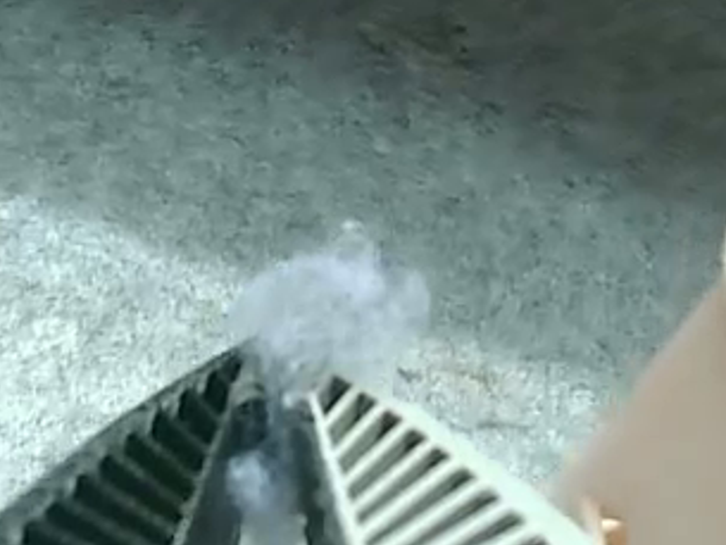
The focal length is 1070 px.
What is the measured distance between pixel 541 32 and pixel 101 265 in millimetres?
170

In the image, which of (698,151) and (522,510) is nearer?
(522,510)

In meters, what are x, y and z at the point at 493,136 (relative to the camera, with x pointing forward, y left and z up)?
(0.322, -0.039, 0.041)

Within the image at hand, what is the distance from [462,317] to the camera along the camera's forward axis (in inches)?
11.20

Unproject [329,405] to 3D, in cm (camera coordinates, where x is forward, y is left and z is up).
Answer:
(12.9, 0.4, -1.6)

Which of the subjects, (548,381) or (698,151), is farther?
(698,151)

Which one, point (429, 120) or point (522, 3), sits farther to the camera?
point (522, 3)

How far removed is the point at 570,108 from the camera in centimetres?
33.7

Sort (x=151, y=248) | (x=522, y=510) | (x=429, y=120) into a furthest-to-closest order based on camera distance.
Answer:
(x=429, y=120), (x=151, y=248), (x=522, y=510)

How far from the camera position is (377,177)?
303 millimetres

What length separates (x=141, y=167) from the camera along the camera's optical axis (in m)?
0.28

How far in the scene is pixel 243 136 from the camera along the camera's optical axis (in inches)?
11.71

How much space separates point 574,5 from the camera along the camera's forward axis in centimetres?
36.2

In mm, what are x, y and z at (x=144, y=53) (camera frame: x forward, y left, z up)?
(303, 63, 63)

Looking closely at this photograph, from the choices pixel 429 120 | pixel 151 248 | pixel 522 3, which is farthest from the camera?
pixel 522 3

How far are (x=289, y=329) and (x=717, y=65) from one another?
0.26 metres

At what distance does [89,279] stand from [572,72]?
17.2 centimetres

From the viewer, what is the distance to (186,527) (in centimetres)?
10.6

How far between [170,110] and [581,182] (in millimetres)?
123

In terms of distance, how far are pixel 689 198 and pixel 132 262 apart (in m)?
0.17

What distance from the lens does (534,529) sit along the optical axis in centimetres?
10.0

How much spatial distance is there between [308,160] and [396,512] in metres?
0.20

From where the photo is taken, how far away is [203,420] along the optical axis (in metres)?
0.13
